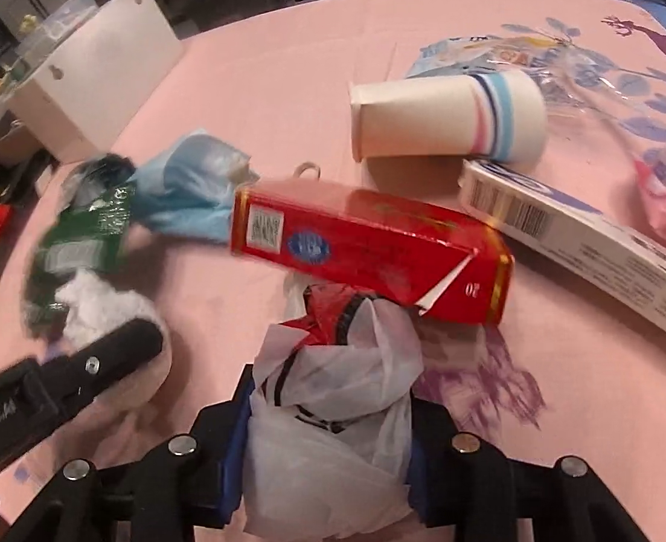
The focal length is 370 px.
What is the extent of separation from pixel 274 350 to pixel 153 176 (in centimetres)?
13.6

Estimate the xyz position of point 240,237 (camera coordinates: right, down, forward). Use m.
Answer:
(-0.031, -0.011, 0.121)

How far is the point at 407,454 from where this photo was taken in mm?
82

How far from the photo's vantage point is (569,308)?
135 millimetres

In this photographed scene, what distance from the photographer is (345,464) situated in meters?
0.078

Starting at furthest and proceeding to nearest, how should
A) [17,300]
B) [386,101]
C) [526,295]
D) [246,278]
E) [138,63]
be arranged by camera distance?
[138,63] > [17,300] > [246,278] > [526,295] > [386,101]

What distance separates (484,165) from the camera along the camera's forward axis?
134 millimetres

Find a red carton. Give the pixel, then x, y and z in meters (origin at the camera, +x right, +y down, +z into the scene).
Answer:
[367, 249], at (0.010, -0.006, 0.105)

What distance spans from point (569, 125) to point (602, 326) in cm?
12.7

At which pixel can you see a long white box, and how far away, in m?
(598, 245), 0.105 m

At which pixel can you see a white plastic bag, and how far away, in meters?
(331,431), 0.085 meters

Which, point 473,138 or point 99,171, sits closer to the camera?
point 473,138

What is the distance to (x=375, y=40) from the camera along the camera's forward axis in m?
0.272

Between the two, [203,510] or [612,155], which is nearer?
[203,510]

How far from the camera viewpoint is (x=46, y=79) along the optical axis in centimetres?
22.8

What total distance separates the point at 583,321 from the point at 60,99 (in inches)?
16.46

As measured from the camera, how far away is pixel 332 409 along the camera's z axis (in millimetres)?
86

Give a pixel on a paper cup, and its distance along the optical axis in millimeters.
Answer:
(445, 120), 129 millimeters

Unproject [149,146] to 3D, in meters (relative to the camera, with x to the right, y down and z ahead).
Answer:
(-0.161, -0.110, 0.286)

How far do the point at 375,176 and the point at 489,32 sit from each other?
7.55 inches

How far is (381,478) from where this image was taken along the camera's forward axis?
0.255ft
